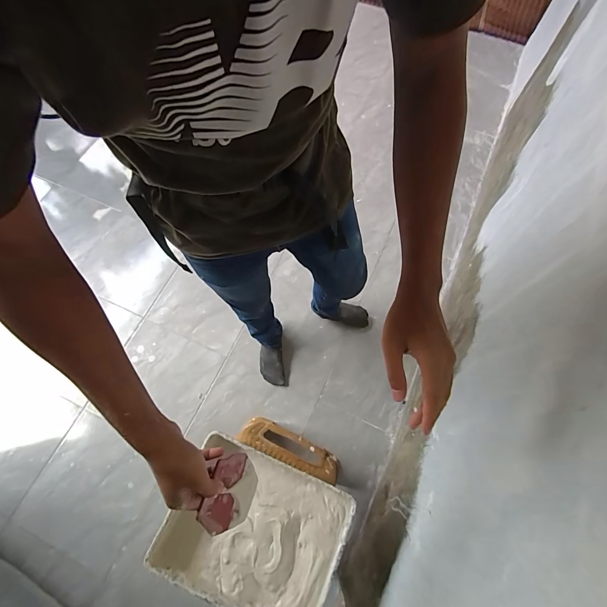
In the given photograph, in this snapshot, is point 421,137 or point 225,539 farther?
point 225,539

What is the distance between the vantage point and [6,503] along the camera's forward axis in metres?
1.094

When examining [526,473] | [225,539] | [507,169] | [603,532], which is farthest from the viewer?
[507,169]

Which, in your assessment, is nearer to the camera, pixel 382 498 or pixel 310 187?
pixel 310 187

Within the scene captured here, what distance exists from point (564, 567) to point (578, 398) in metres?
0.184

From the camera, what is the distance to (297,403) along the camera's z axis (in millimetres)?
1223

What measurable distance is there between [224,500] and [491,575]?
0.358 metres

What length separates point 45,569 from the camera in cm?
100.8

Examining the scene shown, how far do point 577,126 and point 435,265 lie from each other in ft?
2.252

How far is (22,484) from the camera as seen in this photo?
3.685 feet

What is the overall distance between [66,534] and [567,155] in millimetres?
1749

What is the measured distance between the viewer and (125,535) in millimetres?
1054

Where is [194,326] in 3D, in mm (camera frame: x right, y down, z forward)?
(-433, 93, 1320)

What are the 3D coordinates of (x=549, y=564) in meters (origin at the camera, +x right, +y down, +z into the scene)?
(0.256, 0.272, 0.338)

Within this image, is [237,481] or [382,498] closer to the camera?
[237,481]

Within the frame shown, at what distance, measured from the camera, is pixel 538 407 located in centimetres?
46.7

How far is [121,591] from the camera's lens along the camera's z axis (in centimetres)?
99.7

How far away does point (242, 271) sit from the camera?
74.8 centimetres

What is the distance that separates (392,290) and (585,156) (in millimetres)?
763

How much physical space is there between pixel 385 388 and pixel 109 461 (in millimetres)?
1012

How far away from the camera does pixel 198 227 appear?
486 millimetres

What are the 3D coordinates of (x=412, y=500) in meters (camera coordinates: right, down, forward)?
(0.258, 0.465, 0.771)

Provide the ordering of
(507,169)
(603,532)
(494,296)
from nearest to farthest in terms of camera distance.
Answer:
(603,532)
(494,296)
(507,169)
